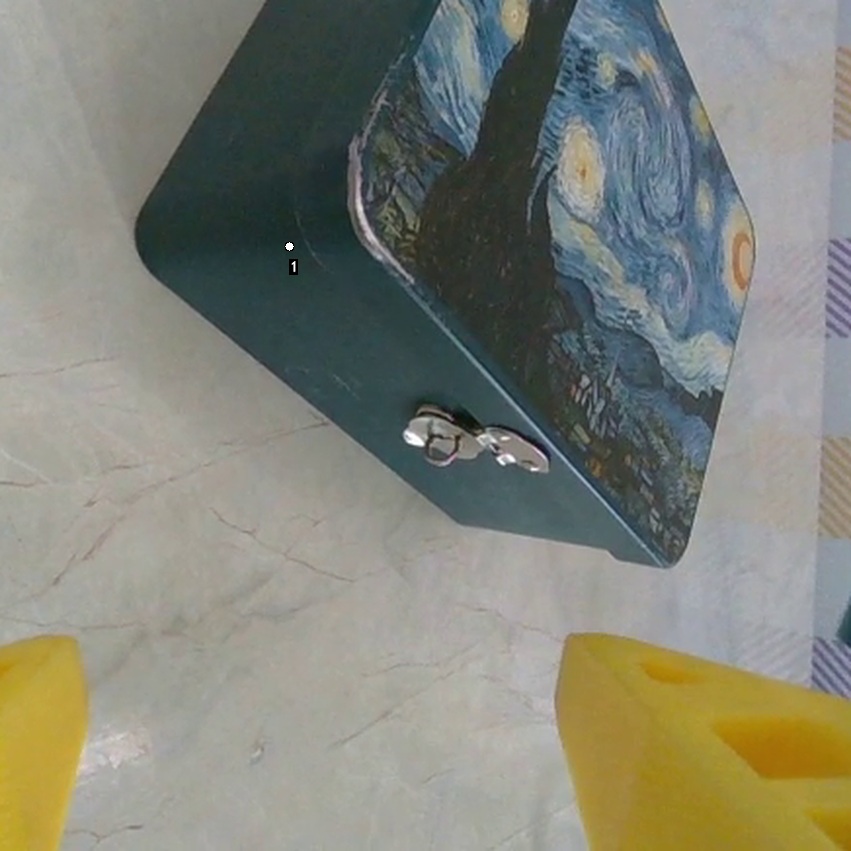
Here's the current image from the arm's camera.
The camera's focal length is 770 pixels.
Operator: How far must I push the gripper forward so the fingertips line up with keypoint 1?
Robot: 72 millimeters
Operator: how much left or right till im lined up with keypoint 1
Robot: left: 5 millimeters
